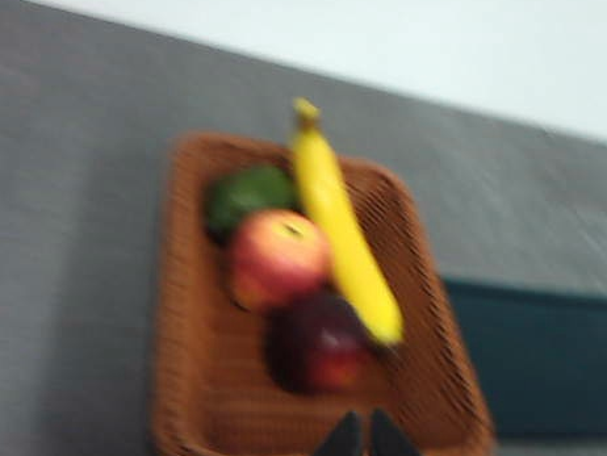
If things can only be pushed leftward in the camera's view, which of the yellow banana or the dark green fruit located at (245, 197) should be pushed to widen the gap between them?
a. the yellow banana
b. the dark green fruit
b
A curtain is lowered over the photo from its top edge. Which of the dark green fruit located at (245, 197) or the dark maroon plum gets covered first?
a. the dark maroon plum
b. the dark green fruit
b
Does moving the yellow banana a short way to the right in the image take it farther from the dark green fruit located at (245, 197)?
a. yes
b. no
a
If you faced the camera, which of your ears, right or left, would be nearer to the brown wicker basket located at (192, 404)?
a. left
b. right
b
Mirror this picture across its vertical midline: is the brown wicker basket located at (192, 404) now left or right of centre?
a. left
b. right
b
